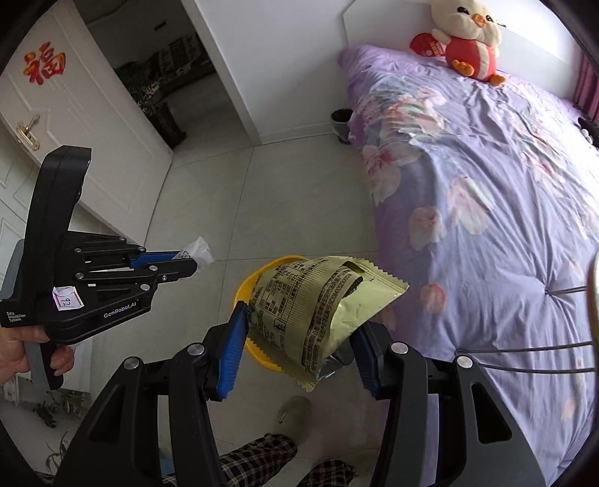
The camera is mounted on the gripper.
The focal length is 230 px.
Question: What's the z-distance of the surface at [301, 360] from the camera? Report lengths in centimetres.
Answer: 8.4 cm.

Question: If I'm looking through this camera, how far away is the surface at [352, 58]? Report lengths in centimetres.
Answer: 69.9 cm.

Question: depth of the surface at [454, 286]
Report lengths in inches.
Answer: 11.0 in.

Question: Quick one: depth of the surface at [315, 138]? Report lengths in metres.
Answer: 1.263 m.

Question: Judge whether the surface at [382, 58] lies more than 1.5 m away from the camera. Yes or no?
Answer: No.

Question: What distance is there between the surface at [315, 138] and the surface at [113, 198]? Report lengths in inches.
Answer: 49.8 in.

